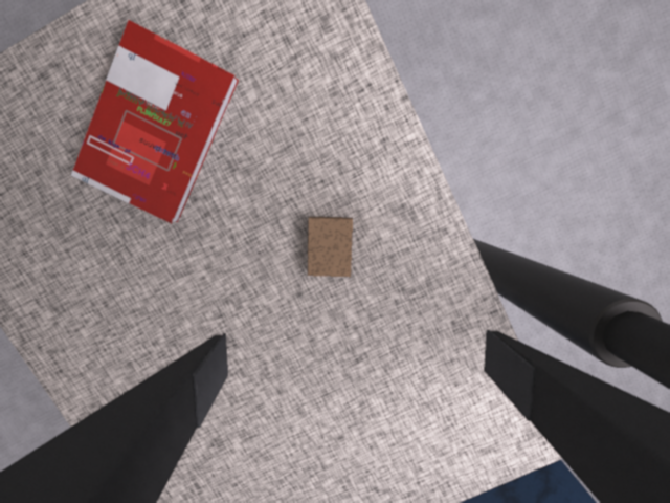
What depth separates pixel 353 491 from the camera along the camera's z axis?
504mm

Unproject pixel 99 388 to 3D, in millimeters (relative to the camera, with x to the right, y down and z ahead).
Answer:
(-310, 180, 478)

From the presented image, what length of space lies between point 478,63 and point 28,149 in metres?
1.290

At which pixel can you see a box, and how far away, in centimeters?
[330, 246], 42.0 centimeters

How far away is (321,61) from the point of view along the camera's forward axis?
1.340ft

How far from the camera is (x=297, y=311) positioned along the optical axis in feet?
1.507

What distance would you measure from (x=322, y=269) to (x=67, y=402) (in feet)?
1.281

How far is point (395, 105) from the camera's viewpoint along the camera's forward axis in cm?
41.6

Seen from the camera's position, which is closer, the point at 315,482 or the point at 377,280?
the point at 377,280

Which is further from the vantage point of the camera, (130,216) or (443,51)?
(443,51)

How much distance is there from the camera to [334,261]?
0.423 metres

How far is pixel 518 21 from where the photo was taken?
1218 millimetres

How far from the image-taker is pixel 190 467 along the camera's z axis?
0.498 m

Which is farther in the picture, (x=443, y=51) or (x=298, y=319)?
(x=443, y=51)

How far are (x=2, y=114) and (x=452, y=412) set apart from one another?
66.0 cm

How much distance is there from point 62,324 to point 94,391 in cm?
9.8

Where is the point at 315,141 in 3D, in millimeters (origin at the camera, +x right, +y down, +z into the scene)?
(-23, -128, 424)

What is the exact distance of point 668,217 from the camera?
1328 millimetres

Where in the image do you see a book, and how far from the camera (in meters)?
(154, 124), 0.404 meters
